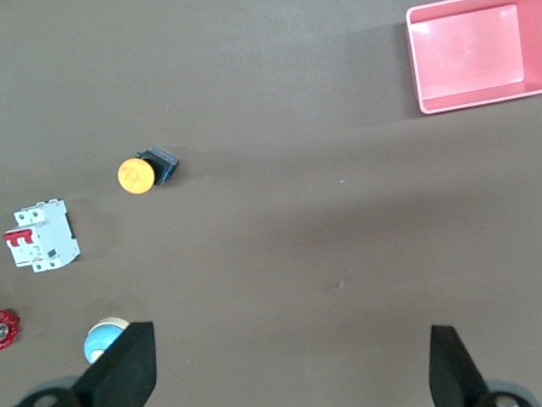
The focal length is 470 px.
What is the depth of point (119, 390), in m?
0.123
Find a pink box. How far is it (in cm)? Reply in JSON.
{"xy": [483, 49], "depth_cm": 54.4}
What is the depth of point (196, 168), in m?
0.578
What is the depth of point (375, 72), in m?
0.551
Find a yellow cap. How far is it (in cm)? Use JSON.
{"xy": [136, 171], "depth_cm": 50.1}
